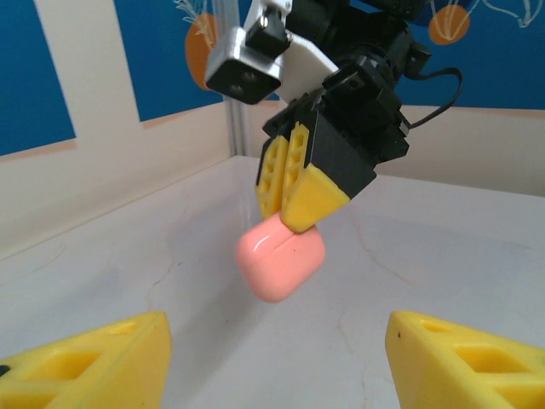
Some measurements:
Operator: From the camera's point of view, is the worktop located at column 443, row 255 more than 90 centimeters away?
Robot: No.
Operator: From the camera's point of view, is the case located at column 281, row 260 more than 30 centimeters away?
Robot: No.
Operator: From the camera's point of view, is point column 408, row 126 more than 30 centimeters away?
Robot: No.
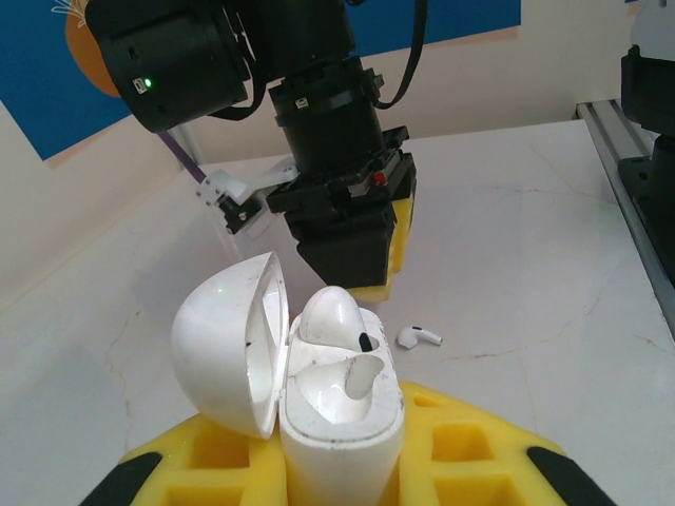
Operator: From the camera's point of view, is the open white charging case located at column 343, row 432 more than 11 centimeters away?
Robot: No.
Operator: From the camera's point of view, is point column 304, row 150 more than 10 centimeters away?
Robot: Yes.
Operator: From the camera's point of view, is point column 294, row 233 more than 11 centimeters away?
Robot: Yes.
